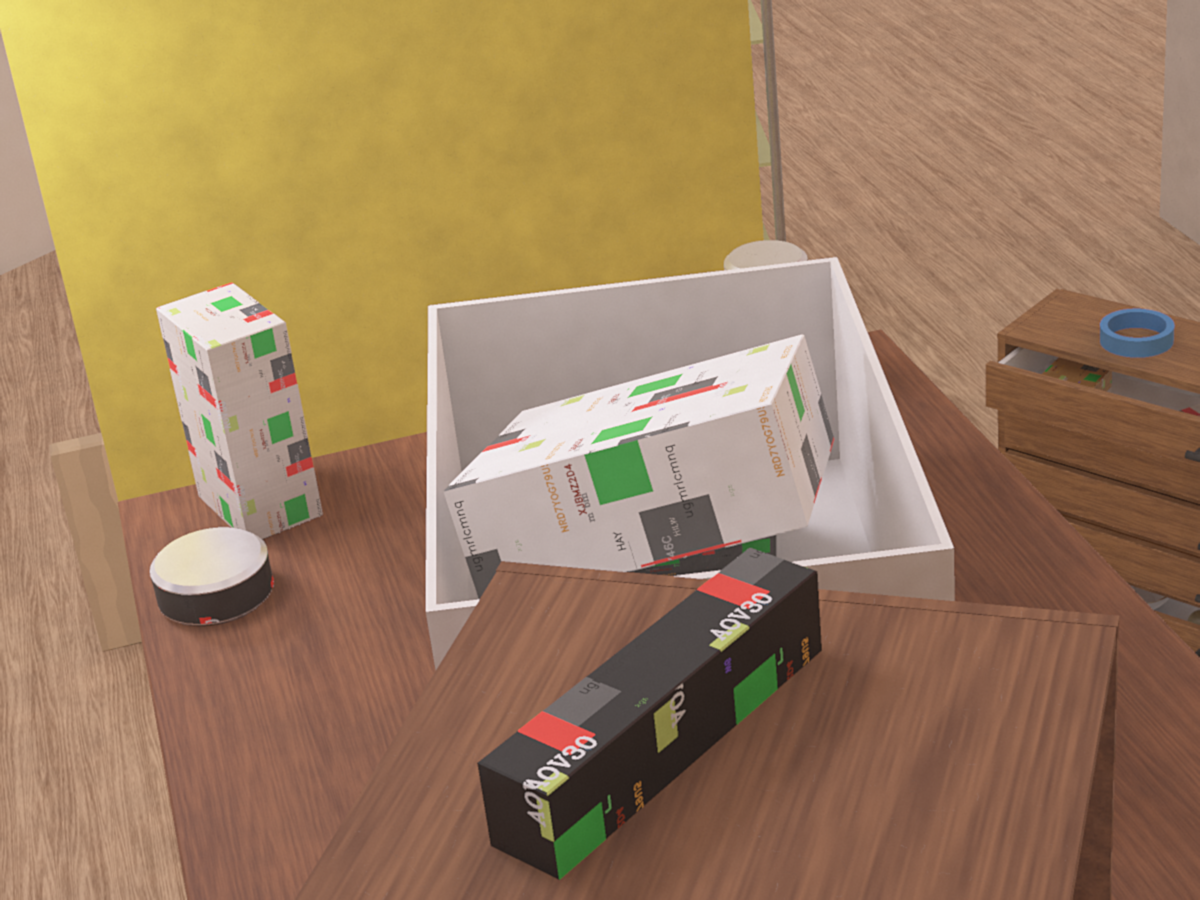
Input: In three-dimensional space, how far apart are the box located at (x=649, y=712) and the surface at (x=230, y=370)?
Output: 74 cm
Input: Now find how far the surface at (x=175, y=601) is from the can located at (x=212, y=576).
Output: 3 cm
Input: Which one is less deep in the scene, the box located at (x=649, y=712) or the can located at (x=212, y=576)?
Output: The box
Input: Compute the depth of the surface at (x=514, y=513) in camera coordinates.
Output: 125 cm
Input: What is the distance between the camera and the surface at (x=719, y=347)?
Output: 156 cm
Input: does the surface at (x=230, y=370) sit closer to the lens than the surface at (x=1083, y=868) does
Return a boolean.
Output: False
